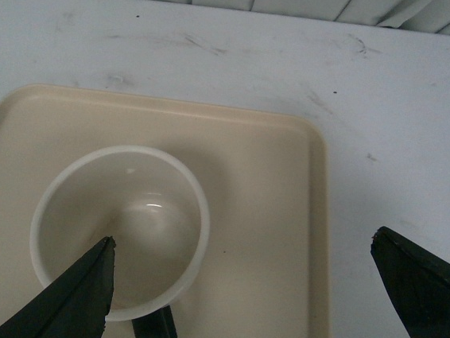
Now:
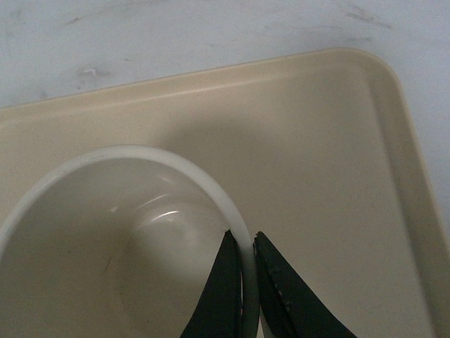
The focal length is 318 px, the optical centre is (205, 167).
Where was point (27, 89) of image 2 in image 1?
[64, 75]
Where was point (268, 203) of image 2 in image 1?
[225, 204]
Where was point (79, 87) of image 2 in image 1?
[106, 87]
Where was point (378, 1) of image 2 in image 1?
[328, 95]
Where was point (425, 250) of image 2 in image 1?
[315, 256]
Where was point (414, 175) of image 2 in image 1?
[321, 209]
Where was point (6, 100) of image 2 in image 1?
[44, 78]
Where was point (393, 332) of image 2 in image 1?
[284, 302]
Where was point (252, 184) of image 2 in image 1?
[218, 189]
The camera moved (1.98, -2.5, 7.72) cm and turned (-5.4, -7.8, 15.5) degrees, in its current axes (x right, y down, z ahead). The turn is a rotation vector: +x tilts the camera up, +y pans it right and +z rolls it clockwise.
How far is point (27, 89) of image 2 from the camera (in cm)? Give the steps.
In image 1: (64, 75)
Lens distortion: small
With the camera's turn undone = (64, 75) rotated by (5.4, 7.8, -15.5) degrees = (87, 83)
Parallax in x = 87 - 27 = 60 px
Pixels from centre = 87 - 205 = -118 px
Depth = (focal length * move right - pixels from centre * move ahead) / parallax = (318 * 1.98 - (-118) * 7.72) / 60 = (629.64 - (-910.96)) / 60 = 1540.6 / 60 = 25.7 cm
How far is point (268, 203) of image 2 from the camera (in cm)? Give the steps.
In image 1: (225, 204)
Lens distortion: small
With the camera's turn undone = (225, 204) rotated by (5.4, 7.8, -15.5) degrees = (274, 162)
Parallax in y = 162 - 203 = -41 px
Pixels from centre = 162 - 167 = -5 px
Depth = (focal length * move down - pixels from centre * move ahead) / parallax = (318 * (-2.5) - (-5) * 7.72) / (-41) = (-795 - (-38.6)) / (-41) = -756.4 / (-41) = 18.4 cm
